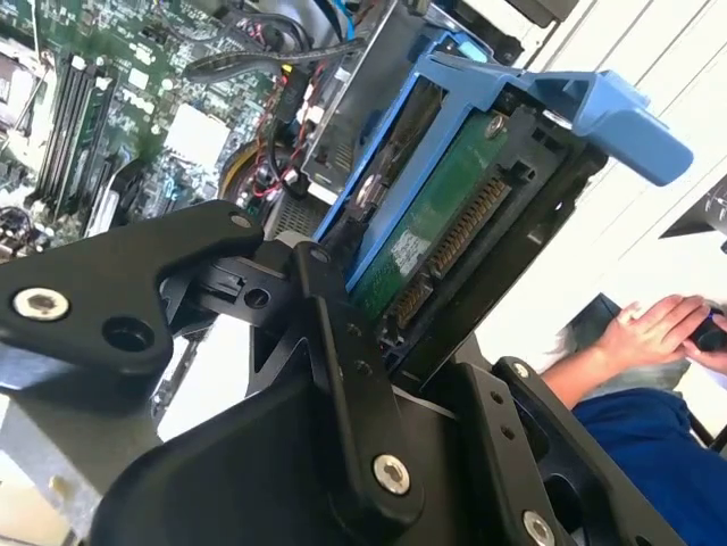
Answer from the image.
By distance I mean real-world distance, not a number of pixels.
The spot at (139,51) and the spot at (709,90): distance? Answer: Roughly 19.1 inches
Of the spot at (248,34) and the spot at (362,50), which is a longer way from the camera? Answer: The spot at (248,34)
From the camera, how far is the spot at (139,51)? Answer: Roughly 14.1 inches
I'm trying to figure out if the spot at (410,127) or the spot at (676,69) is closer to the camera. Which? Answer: The spot at (410,127)
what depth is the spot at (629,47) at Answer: Roughly 14.7 inches
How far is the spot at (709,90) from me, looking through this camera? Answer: Roughly 15.3 inches
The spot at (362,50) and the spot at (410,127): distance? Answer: Roughly 5.3 inches
